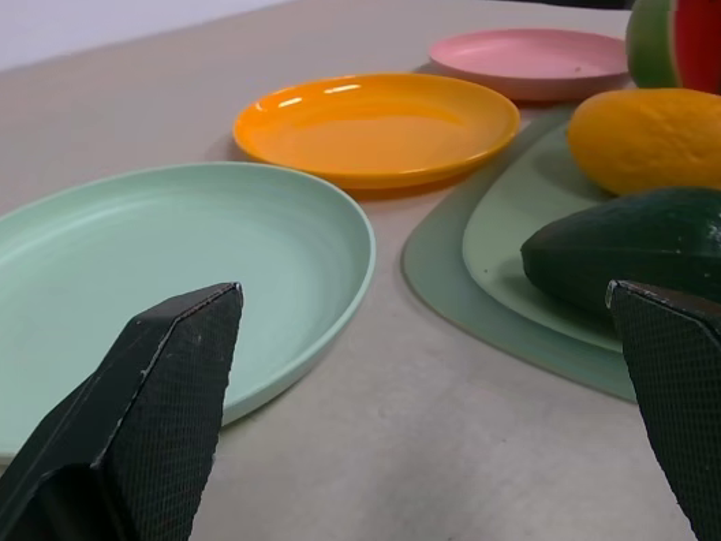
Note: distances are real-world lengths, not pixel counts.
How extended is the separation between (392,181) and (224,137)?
15.8 centimetres

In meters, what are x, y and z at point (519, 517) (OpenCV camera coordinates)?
(0.045, 0.070, 0.152)

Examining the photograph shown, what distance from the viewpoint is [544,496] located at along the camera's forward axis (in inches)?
6.18

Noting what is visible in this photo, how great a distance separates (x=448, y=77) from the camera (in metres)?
0.424

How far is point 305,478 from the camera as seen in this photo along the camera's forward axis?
167mm

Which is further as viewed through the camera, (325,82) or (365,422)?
(325,82)

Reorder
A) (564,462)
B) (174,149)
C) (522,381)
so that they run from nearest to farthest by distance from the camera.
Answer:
(564,462) < (522,381) < (174,149)

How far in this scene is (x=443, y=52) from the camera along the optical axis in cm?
50.1

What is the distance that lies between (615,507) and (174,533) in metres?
0.130

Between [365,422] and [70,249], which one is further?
[70,249]

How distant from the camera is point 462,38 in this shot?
530 mm

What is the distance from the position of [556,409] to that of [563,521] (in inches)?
1.61

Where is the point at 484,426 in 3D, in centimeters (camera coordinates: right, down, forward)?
(4.1, 5.2, 17.9)

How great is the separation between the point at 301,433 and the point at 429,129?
10.22 inches

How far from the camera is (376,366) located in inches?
8.00

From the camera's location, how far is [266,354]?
20.5 cm

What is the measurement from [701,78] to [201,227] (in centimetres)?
30.0

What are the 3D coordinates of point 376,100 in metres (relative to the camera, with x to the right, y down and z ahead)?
(0.013, -0.136, 0.426)

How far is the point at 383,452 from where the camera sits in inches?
6.82

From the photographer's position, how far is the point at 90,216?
0.286m

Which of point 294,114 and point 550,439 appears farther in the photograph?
point 294,114

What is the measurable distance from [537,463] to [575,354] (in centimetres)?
4.9

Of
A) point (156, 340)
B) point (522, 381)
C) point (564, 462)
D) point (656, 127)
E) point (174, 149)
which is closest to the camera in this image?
point (156, 340)
